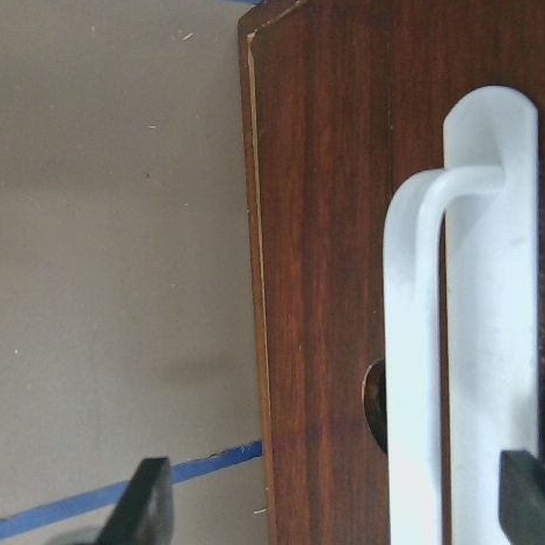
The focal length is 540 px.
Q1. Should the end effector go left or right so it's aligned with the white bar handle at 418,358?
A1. right

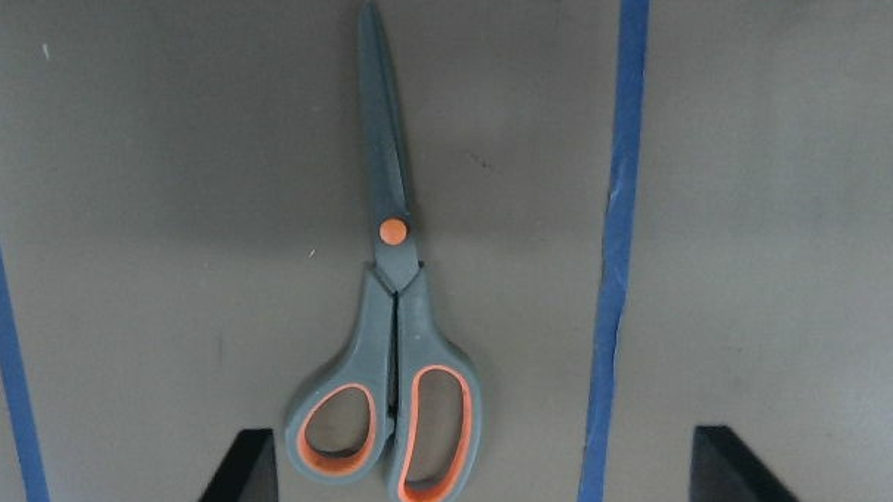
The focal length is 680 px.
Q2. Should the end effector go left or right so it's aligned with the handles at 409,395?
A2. left

